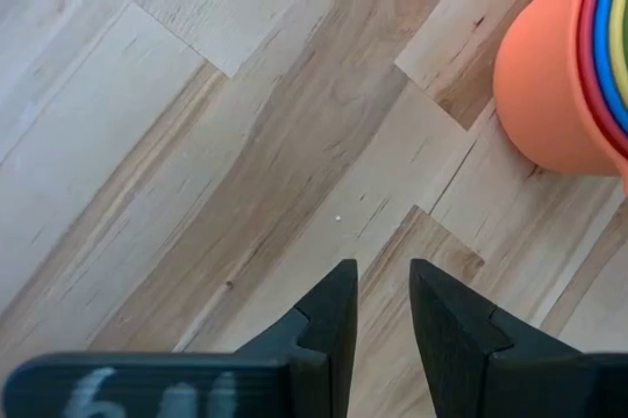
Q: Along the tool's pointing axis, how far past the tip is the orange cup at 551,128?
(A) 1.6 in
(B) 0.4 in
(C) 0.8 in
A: (A)
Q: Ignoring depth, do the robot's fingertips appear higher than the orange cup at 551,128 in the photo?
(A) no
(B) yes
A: (A)
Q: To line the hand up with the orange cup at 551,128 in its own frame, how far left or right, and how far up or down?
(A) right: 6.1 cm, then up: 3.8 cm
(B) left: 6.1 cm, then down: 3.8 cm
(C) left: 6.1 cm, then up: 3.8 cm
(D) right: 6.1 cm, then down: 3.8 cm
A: (A)
